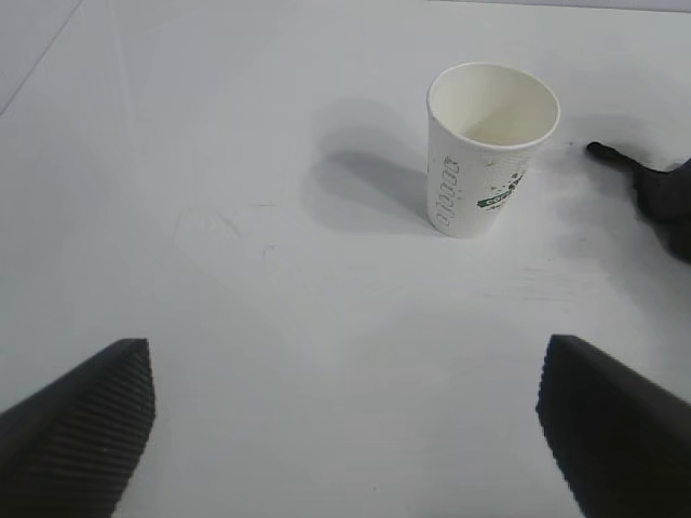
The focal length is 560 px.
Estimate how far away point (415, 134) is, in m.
0.519
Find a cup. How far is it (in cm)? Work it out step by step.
Location: (492, 112)
Edges: (493, 64), (493, 220)
Size in pixels = 220 − 64 = 156 px
True size ≈ 11.2 cm
Depth = focal length × true size / size in pixels = 560 × 11.2 / 156 = 40.2 cm
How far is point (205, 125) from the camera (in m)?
0.520
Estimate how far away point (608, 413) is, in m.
0.097
